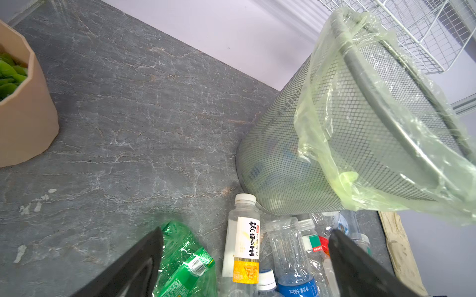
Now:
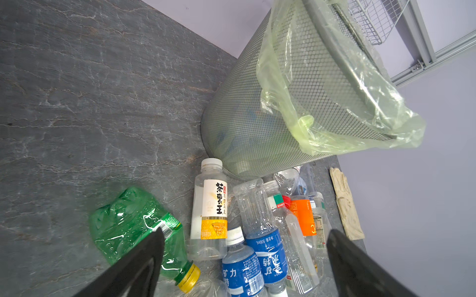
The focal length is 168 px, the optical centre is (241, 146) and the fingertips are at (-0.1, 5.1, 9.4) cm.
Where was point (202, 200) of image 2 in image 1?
[235, 238]
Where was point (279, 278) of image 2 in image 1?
out of view
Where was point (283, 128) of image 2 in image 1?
[322, 176]
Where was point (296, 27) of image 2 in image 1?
[338, 83]
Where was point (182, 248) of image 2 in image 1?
[213, 285]
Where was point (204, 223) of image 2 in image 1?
[236, 264]
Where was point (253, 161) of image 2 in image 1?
[288, 201]
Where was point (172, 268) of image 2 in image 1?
out of view
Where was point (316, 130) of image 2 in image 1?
[361, 185]
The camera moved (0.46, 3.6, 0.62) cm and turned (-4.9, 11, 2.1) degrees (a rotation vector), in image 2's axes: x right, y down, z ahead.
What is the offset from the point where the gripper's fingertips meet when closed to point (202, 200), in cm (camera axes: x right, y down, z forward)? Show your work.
Same point in image 1: (235, 238)
Lens distortion: small, but non-square pixels can throw off triangulation
Depth by eye ≈ 27.2 cm
Right of the camera ≈ -6.3 cm
Down from the camera ≈ 8.3 cm
Offset = (right, down, depth) - fingertips = (-6.3, 8.3, 27.2) - (-0.1, 5.1, 9.4) = (-6.2, 3.2, 17.8) cm
Between the fingers? no
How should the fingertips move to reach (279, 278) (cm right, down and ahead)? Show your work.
Same point in image 1: out of view, so can't triangulate
Depth by eye ≈ 28.9 cm
Right of the camera ≈ 6.6 cm
Down from the camera ≈ 21.5 cm
Offset = (right, down, depth) - fingertips = (6.6, 21.5, 28.9) - (-0.1, 5.1, 9.4) = (6.7, 16.4, 19.5) cm
Between the fingers? no
